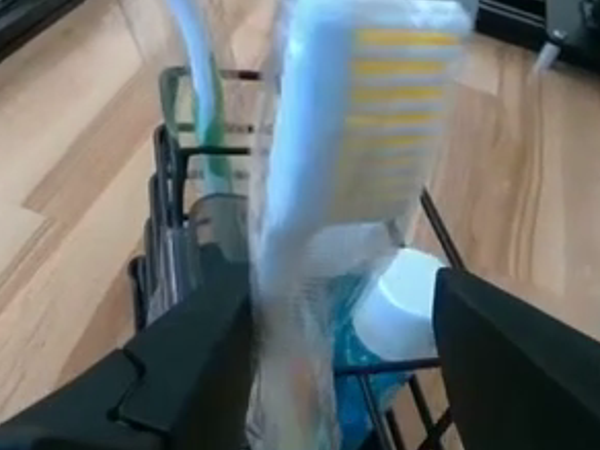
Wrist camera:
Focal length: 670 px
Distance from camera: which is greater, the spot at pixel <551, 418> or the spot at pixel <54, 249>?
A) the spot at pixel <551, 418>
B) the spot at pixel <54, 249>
B)
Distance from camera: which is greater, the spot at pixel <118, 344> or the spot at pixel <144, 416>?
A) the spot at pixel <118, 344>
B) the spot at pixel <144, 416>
A)
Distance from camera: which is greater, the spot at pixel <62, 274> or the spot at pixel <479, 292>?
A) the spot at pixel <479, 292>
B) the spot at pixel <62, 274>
B)
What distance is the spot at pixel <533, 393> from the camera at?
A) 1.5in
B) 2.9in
B)
